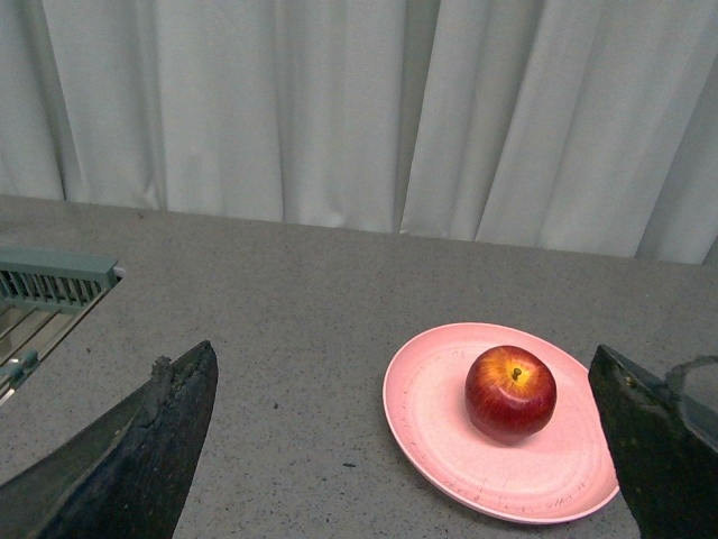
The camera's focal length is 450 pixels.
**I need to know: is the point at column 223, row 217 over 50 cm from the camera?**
Yes

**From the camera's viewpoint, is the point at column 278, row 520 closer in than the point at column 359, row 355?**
Yes

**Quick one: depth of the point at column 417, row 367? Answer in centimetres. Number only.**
47.5

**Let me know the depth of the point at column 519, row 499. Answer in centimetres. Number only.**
36.5

